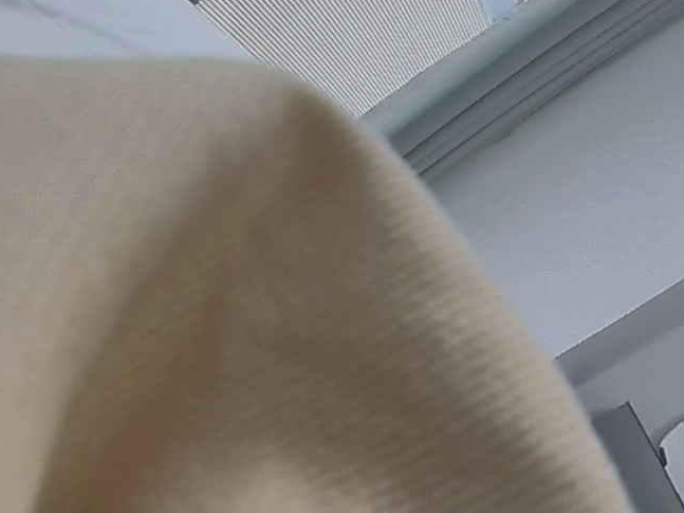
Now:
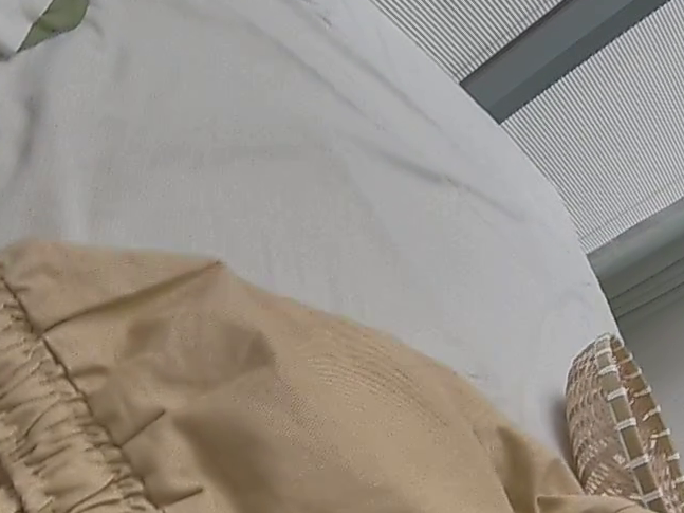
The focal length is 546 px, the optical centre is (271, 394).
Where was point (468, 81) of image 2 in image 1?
out of view
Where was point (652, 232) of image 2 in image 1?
[381, 117]
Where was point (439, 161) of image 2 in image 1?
out of view
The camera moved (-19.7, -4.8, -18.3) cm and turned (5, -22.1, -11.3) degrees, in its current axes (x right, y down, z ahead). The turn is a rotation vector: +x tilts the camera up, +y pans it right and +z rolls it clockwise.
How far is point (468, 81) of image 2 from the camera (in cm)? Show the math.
In image 1: out of view, so can't triangulate
Depth ≈ 129.2 cm
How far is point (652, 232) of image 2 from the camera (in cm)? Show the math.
In image 1: (381, 117)
Lens distortion: too large to triangulate
Depth ≈ 147.1 cm
